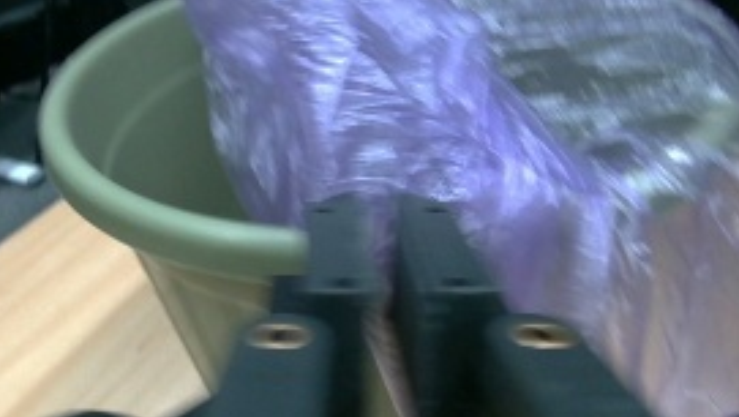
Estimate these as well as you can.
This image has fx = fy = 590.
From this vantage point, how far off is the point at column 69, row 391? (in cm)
Close to 32.9 cm.

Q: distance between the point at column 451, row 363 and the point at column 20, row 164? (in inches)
Around 77.1 in.

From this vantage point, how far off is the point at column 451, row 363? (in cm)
The point at column 451, row 363 sits about 8.2 cm away.

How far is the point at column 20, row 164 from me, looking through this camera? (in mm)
Close to 1719 mm.

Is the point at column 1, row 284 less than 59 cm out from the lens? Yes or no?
Yes

